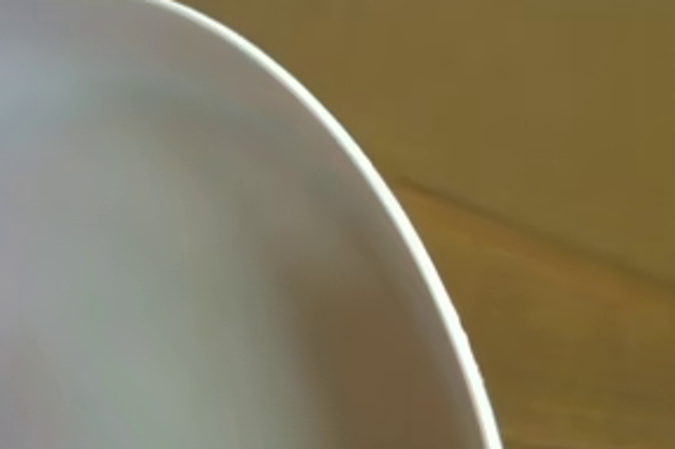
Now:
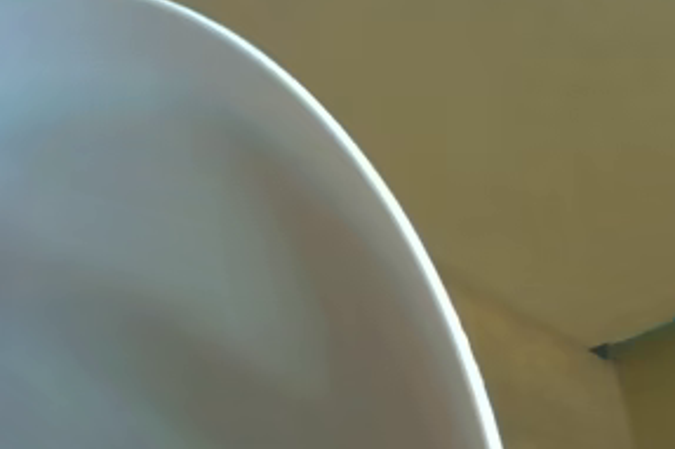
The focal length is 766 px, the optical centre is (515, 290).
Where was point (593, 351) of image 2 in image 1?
out of view
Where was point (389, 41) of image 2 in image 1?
[422, 7]
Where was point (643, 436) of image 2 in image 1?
out of view
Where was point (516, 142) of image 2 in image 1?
[593, 97]
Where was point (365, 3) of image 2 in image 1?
out of view
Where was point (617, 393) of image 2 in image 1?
out of view
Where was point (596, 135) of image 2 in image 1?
out of view
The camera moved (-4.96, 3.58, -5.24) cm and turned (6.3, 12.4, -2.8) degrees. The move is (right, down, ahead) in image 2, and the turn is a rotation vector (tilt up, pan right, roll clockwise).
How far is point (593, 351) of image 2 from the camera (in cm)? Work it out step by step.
In image 1: out of view, so can't triangulate
Depth by eye ≈ 85.8 cm
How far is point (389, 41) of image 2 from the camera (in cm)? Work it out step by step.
In image 1: (422, 7)
Lens distortion: small
With the camera's turn undone = (422, 7) rotated by (-6.3, -12.4, 2.8) degrees = (265, 80)
Parallax in x = 265 − 389 = -124 px
Pixels from centre = 265 − 515 = -250 px
Depth = (focal length × move right − pixels from centre × move ahead) / parallax = (766 × (-4.96) − (-250) × (-5.24)) / (-124) = (-3799.36 − 1310) / (-124) = -5109.36 / (-124) = 41.2 cm
